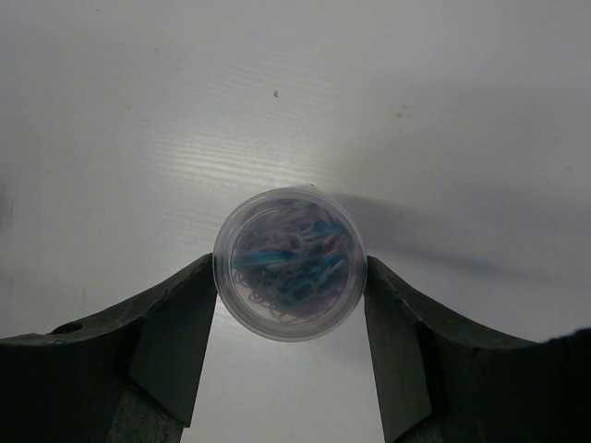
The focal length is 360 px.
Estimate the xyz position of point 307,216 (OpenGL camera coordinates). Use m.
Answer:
(0.002, 0.001, -0.144)

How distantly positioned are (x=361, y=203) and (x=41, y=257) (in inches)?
9.50

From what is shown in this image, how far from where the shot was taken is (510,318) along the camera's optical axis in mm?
222

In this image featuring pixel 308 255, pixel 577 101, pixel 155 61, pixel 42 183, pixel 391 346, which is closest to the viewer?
pixel 391 346

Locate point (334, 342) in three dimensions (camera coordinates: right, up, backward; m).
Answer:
(0.021, -0.082, -0.240)

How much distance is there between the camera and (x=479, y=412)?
0.183ft

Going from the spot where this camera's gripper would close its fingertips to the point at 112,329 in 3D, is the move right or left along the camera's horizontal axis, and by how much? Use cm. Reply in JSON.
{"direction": "left", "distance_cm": 3.4}

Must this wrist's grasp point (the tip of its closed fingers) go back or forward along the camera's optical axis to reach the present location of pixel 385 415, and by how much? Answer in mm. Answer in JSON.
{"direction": "back", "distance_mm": 43}

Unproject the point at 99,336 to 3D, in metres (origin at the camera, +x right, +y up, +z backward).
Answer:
(-0.038, -0.022, -0.068)

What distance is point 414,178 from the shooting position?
225 mm

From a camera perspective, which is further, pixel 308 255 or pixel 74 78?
pixel 74 78

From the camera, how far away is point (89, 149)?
0.258 meters

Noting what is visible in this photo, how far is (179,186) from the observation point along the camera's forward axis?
249mm

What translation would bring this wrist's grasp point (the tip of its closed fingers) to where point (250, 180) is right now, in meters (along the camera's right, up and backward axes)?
(-0.029, 0.045, -0.092)

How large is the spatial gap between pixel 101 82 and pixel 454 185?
9.78 inches

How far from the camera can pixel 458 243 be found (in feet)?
0.733

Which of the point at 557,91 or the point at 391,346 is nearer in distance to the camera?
the point at 391,346

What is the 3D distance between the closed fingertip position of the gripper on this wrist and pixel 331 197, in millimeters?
94

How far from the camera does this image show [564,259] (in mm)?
215

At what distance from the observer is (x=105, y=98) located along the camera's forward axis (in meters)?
0.253

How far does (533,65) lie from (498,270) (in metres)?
0.123

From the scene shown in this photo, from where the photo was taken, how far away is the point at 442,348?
63 mm

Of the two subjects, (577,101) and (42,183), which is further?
(42,183)

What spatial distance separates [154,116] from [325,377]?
21.2 centimetres

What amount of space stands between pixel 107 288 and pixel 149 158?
10.1 centimetres

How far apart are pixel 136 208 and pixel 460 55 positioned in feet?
0.767

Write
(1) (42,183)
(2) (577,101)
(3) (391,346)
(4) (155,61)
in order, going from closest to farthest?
(3) (391,346) < (2) (577,101) < (4) (155,61) < (1) (42,183)
